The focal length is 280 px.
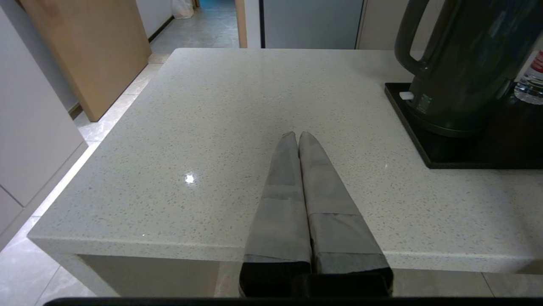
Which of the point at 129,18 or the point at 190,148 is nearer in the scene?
the point at 190,148

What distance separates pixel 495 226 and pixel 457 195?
2.15 inches

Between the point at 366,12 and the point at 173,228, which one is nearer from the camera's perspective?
the point at 173,228

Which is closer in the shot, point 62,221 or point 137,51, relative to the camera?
point 62,221

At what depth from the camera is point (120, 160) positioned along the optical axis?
433mm

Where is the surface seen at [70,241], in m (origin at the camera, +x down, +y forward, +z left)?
(0.104, 0.339, 0.249)

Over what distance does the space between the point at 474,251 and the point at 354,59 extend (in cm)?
48.8

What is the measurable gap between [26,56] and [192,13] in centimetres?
237.7

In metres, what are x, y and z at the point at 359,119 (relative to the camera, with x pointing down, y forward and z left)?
(-0.067, 0.495, -0.159)

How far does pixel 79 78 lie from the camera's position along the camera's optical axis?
1.55 meters

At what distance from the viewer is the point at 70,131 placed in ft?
4.68

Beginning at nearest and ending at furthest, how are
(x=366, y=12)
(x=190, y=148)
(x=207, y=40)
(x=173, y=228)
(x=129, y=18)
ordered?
(x=173, y=228) → (x=190, y=148) → (x=366, y=12) → (x=129, y=18) → (x=207, y=40)

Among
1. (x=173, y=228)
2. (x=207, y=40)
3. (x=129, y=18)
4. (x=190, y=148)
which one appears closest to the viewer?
(x=173, y=228)

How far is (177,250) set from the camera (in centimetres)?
33.3

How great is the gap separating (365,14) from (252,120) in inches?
55.85

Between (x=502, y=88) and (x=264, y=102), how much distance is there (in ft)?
1.23

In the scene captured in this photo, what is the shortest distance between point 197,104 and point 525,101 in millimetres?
615

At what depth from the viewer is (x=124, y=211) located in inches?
14.33

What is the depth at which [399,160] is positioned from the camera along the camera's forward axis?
42.0 cm

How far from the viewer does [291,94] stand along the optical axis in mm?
557

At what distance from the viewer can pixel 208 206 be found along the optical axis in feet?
1.20

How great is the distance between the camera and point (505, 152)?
41.1cm

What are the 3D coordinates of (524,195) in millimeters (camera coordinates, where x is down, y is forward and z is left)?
(52, 367, -341)
